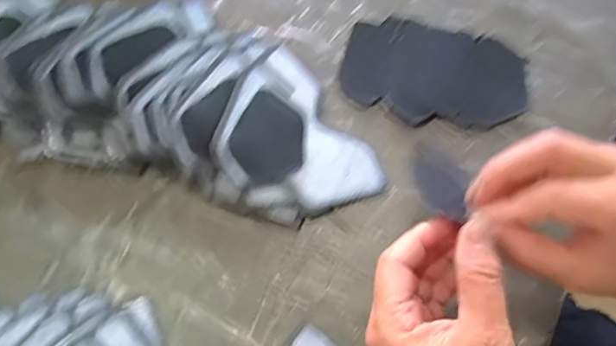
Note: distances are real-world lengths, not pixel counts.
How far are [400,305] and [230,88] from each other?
20.2 cm

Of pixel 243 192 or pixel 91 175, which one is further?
pixel 91 175

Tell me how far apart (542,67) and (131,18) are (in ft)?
0.998

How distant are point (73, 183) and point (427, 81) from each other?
0.902ft

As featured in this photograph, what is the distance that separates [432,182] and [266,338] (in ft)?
0.512

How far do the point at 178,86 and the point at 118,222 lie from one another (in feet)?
0.364

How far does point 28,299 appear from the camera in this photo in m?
0.374

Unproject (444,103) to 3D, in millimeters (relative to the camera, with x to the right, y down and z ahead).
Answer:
(102, -51, 382)

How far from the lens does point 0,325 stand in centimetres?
36.5

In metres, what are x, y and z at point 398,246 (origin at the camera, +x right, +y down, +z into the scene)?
(0.048, 0.039, 0.266)

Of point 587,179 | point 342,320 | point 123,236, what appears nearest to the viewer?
point 587,179

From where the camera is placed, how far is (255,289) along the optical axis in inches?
14.42

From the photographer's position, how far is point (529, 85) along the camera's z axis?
0.388 m

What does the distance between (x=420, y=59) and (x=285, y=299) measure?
0.205 m

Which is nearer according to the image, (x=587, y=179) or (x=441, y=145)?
(x=587, y=179)

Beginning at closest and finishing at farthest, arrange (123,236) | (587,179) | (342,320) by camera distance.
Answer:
(587,179), (342,320), (123,236)

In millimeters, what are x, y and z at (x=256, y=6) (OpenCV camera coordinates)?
(-40, -132, 428)

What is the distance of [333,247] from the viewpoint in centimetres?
36.8

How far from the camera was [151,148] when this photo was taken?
0.361 metres

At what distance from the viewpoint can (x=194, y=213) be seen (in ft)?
1.275

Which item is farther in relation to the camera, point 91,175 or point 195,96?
point 91,175

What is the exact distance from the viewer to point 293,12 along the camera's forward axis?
1.393 feet

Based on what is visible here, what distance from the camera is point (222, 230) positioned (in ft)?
1.254
